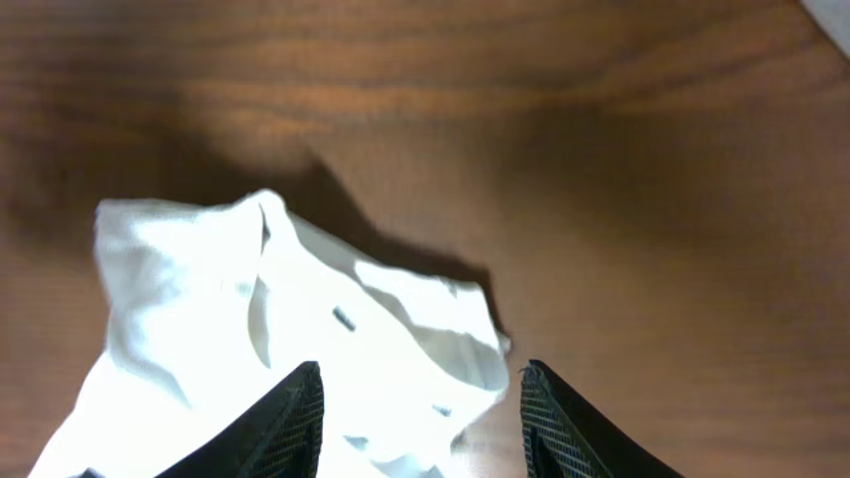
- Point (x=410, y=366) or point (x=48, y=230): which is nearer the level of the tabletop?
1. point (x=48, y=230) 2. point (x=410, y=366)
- 1
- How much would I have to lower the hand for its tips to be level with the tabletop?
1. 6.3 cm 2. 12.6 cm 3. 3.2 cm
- 2
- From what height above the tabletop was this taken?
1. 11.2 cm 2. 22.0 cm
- 2
